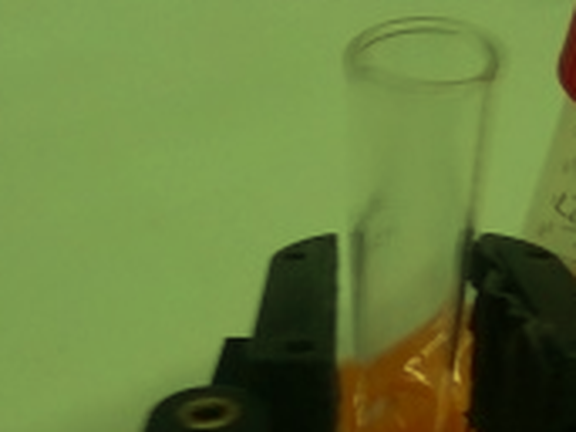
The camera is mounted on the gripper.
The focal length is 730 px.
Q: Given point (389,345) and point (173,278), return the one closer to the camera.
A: point (389,345)
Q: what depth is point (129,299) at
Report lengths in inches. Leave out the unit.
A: 7.7
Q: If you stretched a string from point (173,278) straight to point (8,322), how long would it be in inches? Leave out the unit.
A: 1.7
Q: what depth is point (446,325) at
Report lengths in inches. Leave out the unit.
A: 3.5
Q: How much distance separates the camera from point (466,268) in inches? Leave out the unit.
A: 3.5
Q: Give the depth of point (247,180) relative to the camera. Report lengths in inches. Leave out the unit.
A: 8.9
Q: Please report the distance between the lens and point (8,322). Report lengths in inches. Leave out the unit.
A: 7.5
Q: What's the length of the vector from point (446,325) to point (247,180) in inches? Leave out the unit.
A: 5.6
